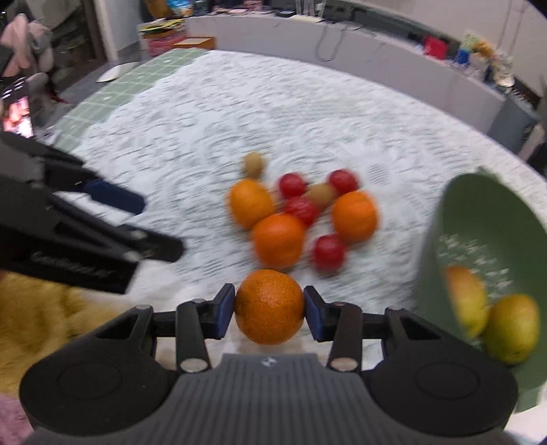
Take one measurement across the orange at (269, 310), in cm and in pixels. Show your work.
Actual size ~ 4.2 cm
Endpoints: (268, 345), (271, 269)
Size in the image = sqrt((271 - 268)**2 + (345 - 269)**2) = 76 px
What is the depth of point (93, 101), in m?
0.411
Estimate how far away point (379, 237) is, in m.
0.233
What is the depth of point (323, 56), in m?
1.370
